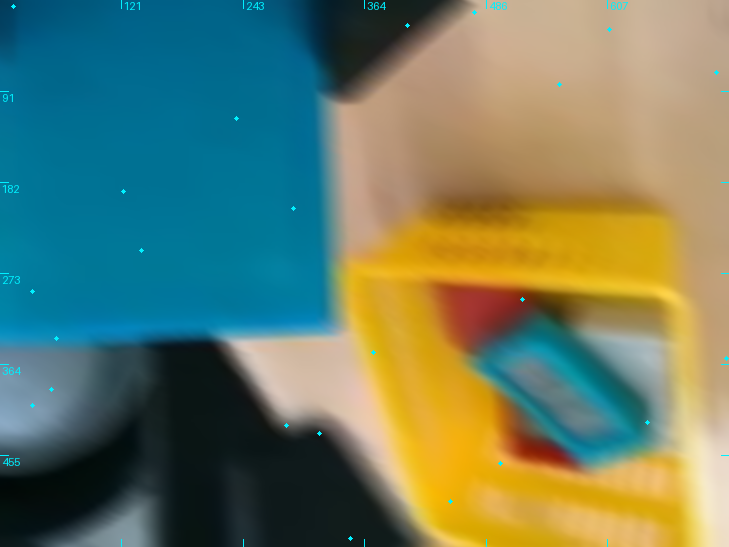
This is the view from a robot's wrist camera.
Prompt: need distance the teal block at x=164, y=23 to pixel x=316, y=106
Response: 0.019 m

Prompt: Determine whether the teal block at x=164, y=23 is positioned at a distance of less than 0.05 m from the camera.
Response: Nope

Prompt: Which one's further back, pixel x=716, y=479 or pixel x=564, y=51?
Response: Pixel x=716, y=479

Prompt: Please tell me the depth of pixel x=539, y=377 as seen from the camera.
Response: 0.351 m

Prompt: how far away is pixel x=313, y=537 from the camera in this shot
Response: 0.090 m

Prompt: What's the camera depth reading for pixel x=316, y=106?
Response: 0.095 m

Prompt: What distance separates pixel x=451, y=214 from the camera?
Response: 0.343 m

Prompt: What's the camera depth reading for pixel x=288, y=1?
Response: 0.094 m

